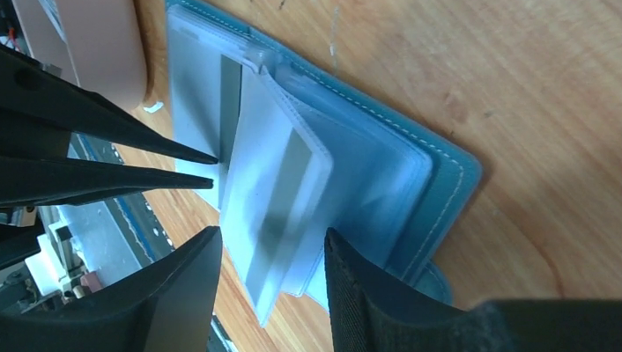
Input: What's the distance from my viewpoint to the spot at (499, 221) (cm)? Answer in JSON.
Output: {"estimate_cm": 11}
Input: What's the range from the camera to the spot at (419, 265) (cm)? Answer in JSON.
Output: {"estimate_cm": 12}
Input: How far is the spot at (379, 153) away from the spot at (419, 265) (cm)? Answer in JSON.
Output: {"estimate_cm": 4}
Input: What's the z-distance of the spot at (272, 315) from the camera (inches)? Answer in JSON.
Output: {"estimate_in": 9}
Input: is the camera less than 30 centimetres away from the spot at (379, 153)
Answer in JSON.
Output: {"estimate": true}
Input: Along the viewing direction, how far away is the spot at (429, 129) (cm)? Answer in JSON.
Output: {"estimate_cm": 11}
